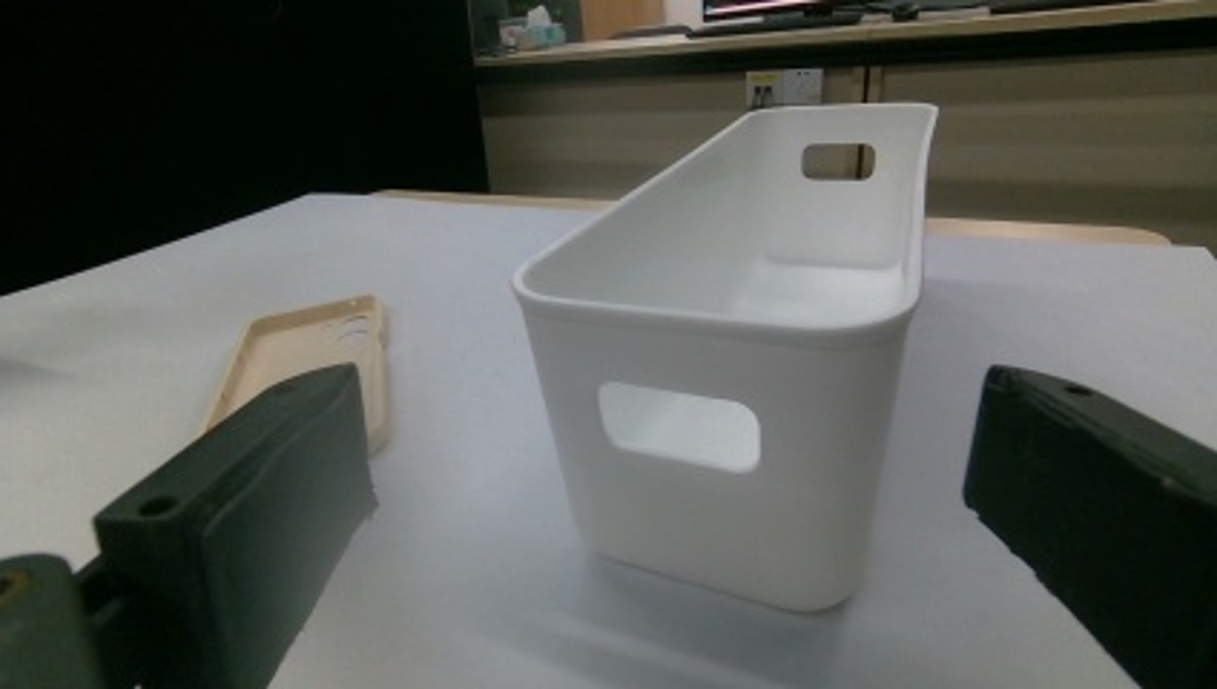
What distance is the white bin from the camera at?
144 mm
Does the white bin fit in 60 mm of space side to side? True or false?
false
